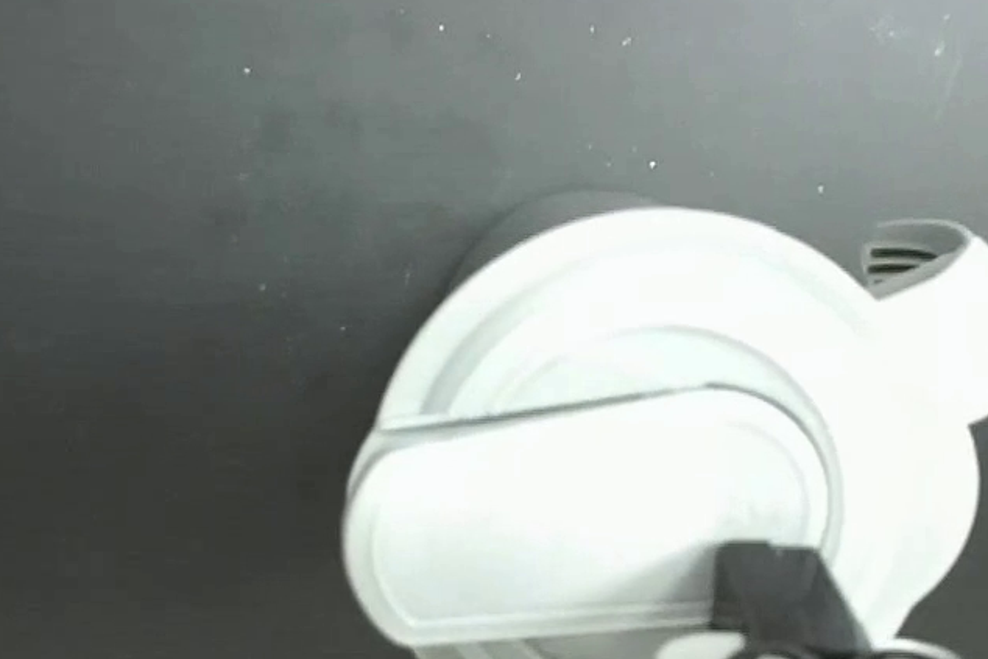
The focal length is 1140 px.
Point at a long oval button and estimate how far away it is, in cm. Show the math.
Location: (564, 511)
Opposite edges: (343, 534), (828, 498)
Size in pixels = √((828 - 343)² + (534 - 498)²) = 486 px
True size ≈ 7.3 cm
Depth = focal length × true size / size in pixels = 1140 × 7.3 / 486 = 17.1 cm
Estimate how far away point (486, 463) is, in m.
0.17
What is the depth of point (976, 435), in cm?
41.2
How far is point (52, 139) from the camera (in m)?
0.37
